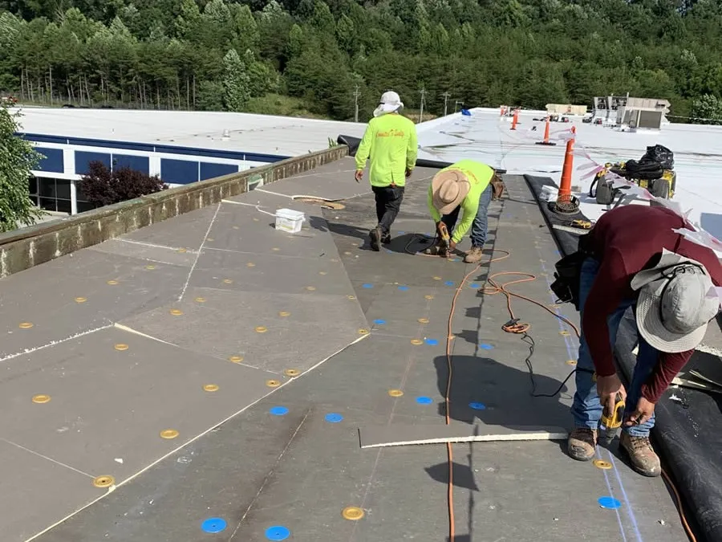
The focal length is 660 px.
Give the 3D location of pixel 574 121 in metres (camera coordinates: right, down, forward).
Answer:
(10.80, -7.54, 33.56)

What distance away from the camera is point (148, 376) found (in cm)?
348

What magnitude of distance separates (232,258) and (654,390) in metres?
3.99

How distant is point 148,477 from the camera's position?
2.66 meters

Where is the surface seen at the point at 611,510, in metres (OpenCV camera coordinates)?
(0.99, 0.94, 2.62)

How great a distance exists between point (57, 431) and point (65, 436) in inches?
2.3

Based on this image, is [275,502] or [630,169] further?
[630,169]

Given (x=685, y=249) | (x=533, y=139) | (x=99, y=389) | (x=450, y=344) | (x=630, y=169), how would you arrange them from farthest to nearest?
1. (x=533, y=139)
2. (x=630, y=169)
3. (x=450, y=344)
4. (x=99, y=389)
5. (x=685, y=249)

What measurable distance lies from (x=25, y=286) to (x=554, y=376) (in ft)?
11.7

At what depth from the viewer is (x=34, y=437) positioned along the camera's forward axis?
284 cm

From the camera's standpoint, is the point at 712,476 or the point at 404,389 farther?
the point at 404,389

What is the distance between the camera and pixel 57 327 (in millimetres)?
3969

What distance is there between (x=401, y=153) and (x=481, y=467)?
4174 millimetres

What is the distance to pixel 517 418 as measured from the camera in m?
3.31

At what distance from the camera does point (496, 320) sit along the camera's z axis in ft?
15.6

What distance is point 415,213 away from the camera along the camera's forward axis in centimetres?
869

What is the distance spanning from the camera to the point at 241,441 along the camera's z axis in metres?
2.98

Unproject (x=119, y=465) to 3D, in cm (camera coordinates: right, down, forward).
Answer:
(-99, 79, 271)

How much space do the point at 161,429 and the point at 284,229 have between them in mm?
4252

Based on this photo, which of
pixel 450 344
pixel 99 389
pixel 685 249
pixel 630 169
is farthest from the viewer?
pixel 630 169

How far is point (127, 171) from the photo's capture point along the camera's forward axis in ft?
80.3

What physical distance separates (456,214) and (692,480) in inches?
159

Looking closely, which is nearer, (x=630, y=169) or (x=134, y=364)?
(x=134, y=364)
